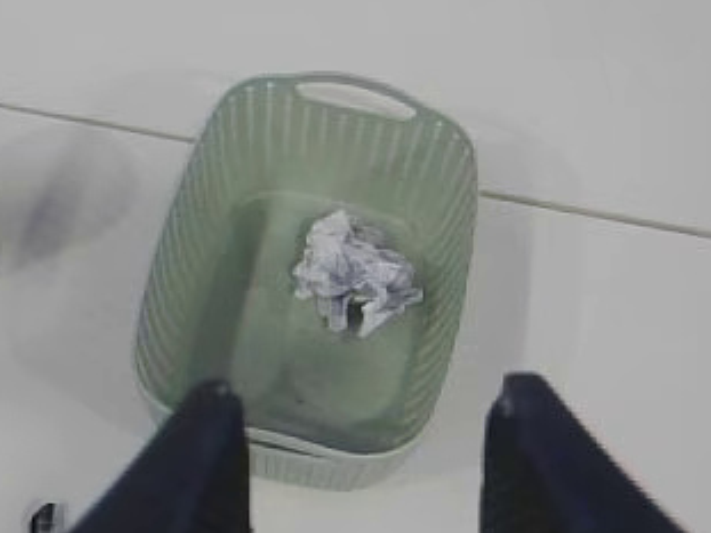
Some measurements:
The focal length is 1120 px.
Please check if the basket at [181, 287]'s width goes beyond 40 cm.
No

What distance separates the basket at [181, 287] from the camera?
~59.3 cm

